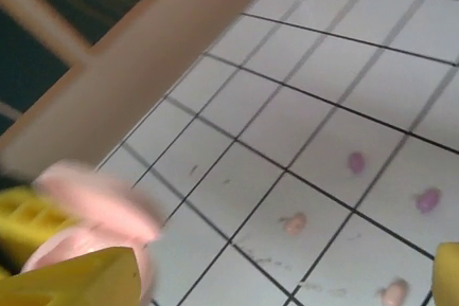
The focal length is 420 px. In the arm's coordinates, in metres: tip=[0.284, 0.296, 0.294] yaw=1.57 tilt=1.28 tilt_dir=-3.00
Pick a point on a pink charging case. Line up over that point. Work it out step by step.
Pink charging case: at (112, 213)
Where the gripper would land: below the image
Error right in the image ≈ -0.089 m
Error up in the image ≈ 0.050 m
Image right, in the arm's axes = (cos(yaw), sin(yaw)) = (cos(1.57), sin(1.57)) = (0.001, 1.000)
Image up, in the arm's axes = (-sin(yaw), cos(yaw)) = (-1.000, 0.001)
Move = error right × image right + error up × image up = -0.089 × (0.001, 1.000) + 0.050 × (-1.000, 0.001) = (-0.050, -0.089) m
New position = tip + move = (0.284, 0.296) + (-0.050, -0.089) = (0.234, 0.207) m
Length of the move = √((-0.050)² + (-0.089)²) = 0.102 m
Lined up before the move (within 0.02 m)? 0.102 ≥ 0.02, so no
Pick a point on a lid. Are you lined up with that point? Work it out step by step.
Lid: at (93, 197)
Where the gripper would land: below the image
Error right in the image ≈ -0.092 m
Error up in the image ≈ 0.054 m
Image right, in the arm's axes = (cos(yaw), sin(yaw)) = (cos(1.57), sin(1.57)) = (0.001, 1.000)
Image up, in the arm's axes = (-sin(yaw), cos(yaw)) = (-1.000, 0.001)
Move = error right × image right + error up × image up = -0.092 × (0.001, 1.000) + 0.054 × (-1.000, 0.001) = (-0.054, -0.092) m
New position = tip + move = (0.284, 0.296) + (-0.054, -0.092) = (0.230, 0.204) m
Length of the move = √((-0.054)² + (-0.092)²) = 0.107 m
Lined up (within 0.02 m)? 0.107 ≥ 0.02, so no
